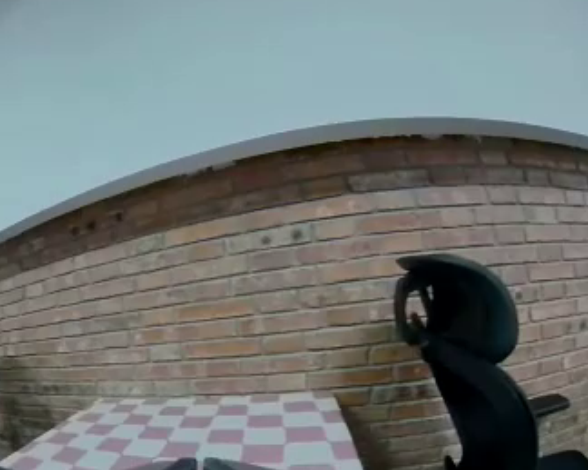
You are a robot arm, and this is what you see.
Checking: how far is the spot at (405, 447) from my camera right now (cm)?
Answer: Its depth is about 69.7 centimetres.
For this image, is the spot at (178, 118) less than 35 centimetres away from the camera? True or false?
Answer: false
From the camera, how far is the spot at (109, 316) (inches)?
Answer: Around 28.4 inches.
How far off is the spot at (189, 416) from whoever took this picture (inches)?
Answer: 22.4 inches, roughly.
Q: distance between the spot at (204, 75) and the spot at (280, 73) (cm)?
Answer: Just about 19.6 centimetres.
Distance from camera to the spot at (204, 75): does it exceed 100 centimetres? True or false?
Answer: false
